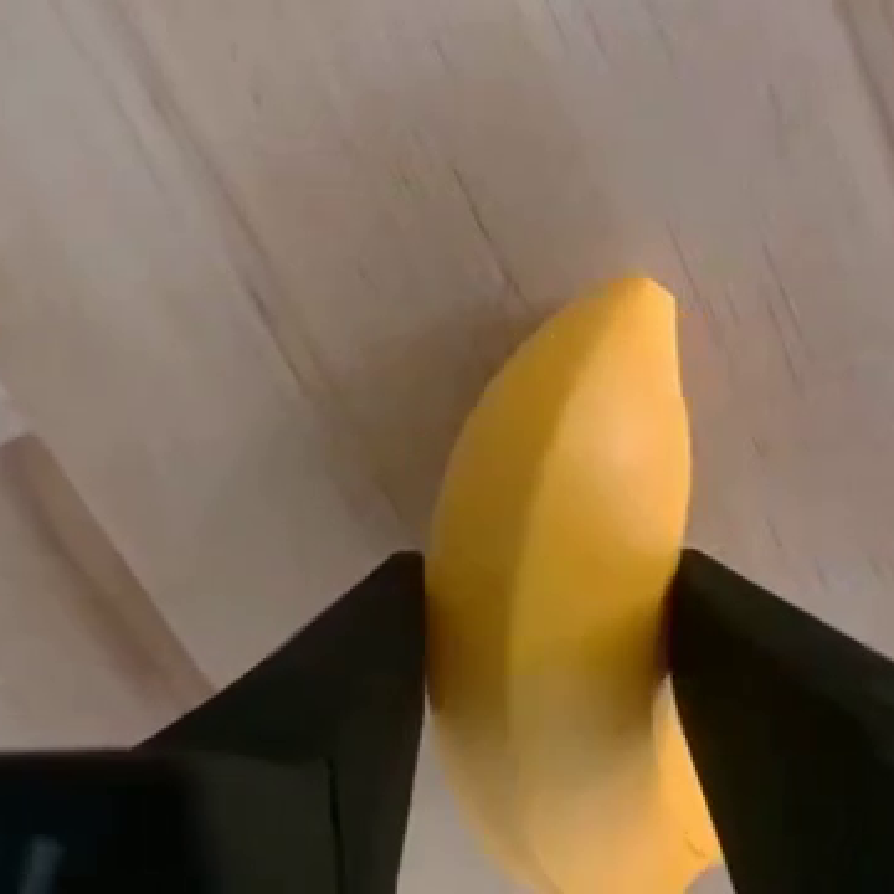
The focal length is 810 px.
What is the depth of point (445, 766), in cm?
10.0
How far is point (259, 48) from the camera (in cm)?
10.0
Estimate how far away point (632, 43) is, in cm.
10.0
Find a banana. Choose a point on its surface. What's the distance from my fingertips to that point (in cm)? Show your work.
Where the fingertips would meet: at (559, 584), depth ~ 10.9 cm
Banana: at (567, 483), depth ~ 8.7 cm
Ahead = object depth - fingertip depth = 8.7 - 10.9 = -2.2 cm
Right of the fingertips ~ -0.1 cm
Down from the fingertips ~ -1.5 cm
Distance = sqrt(ahead**2 + right**2 + down**2) = sqrt((-2.2)**2 + (-0.1)**2 + (-1.5)**2) = 2.7 cm
